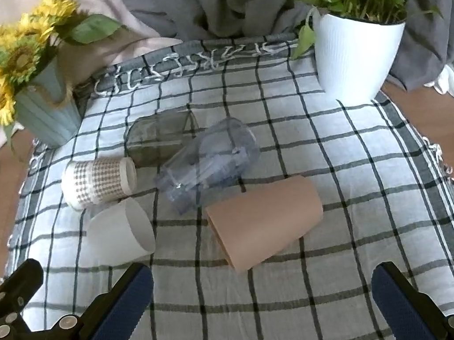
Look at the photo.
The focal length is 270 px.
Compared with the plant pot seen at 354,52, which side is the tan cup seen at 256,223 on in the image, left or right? left
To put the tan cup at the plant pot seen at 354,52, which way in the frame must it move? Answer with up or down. up
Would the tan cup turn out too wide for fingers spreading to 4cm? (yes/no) Yes
